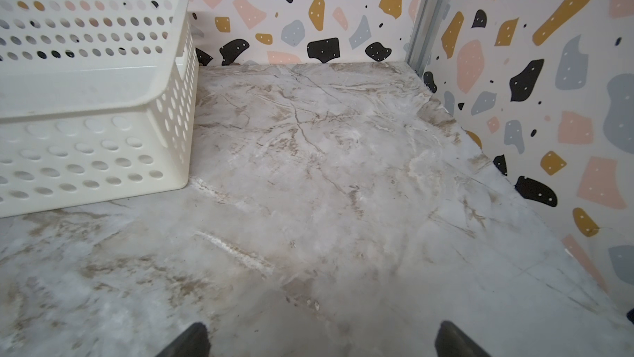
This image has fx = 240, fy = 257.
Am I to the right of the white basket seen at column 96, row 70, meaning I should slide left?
yes
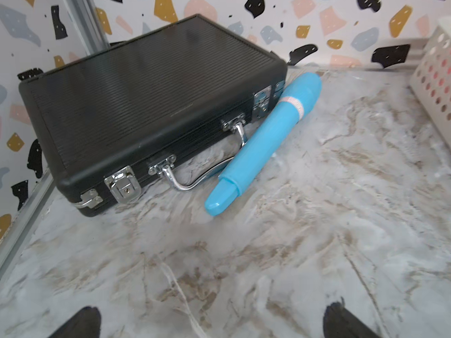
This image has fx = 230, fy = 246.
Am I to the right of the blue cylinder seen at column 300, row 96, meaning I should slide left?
no
